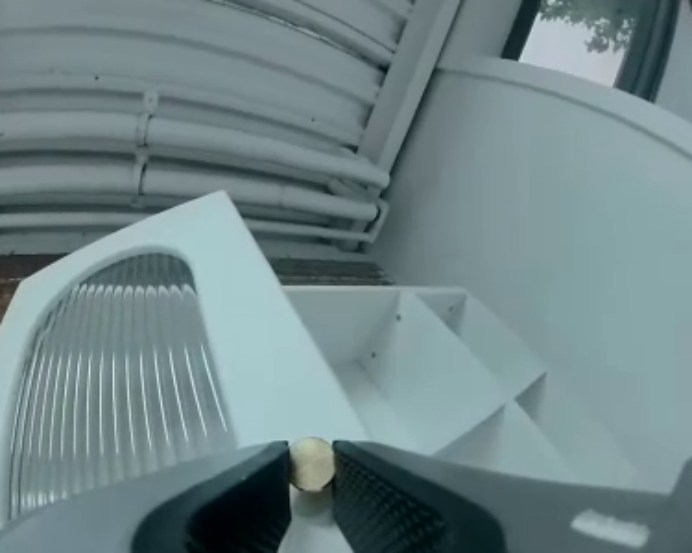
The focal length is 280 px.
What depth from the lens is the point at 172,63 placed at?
82.6 centimetres

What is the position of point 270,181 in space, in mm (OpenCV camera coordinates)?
(-362, -479, 1324)

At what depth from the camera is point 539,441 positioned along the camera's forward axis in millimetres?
390

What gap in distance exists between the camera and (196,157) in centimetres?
106.7

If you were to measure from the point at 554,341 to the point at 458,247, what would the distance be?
1.764 feet

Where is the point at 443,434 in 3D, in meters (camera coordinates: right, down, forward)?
(0.138, 0.207, 0.336)

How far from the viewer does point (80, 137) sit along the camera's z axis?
0.531 metres

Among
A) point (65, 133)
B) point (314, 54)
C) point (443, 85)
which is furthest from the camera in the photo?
point (443, 85)

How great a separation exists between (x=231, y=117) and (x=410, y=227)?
0.981 meters

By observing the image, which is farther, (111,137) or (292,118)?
(292,118)

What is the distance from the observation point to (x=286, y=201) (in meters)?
1.010

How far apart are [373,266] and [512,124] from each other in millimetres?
931

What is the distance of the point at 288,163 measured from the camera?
93.9 centimetres

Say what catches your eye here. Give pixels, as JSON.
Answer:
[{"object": "door", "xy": [240, 303]}, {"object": "small brass knob", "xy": [310, 469]}]

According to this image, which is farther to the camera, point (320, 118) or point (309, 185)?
point (309, 185)

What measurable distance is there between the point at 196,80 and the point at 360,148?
2.889 ft

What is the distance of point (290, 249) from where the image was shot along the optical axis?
1.291 metres

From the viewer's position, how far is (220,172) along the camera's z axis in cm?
115.4
